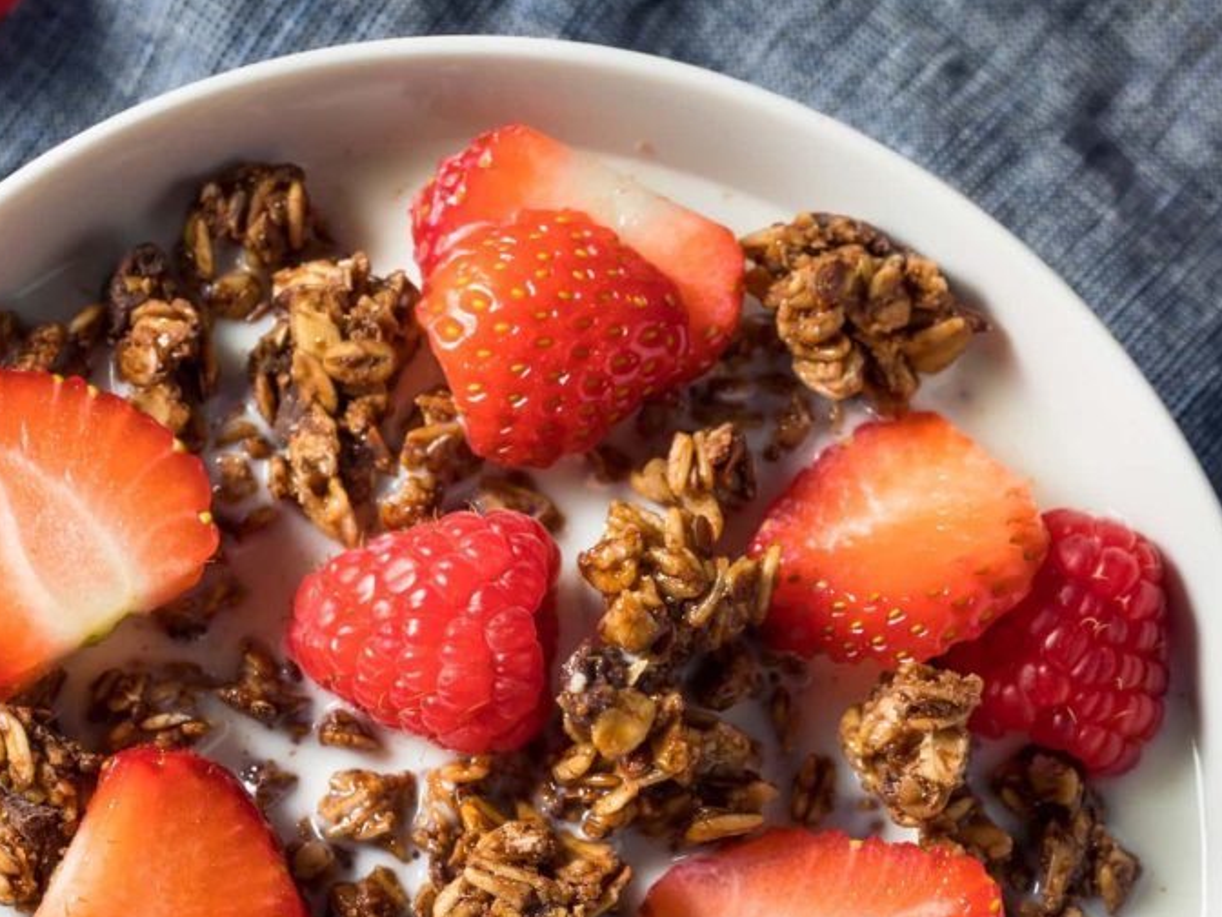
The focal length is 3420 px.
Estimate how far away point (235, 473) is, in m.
0.313
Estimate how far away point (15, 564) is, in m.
0.302
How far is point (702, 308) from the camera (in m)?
0.311
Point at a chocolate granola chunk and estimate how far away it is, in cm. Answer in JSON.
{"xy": [331, 386], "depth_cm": 31.0}
